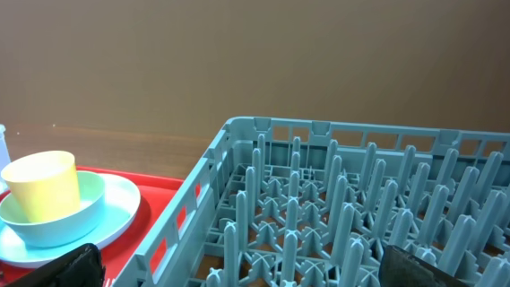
<question>Would tapping the small light blue bowl at x=52, y=233 from the right move it closer to the middle of the image?</question>
<answer>no</answer>
<question>To centre the small light blue bowl at x=52, y=233 in the photo, should the small light blue bowl at x=52, y=233 be slid left or right, as seen from the camera?</question>
<answer>right</answer>
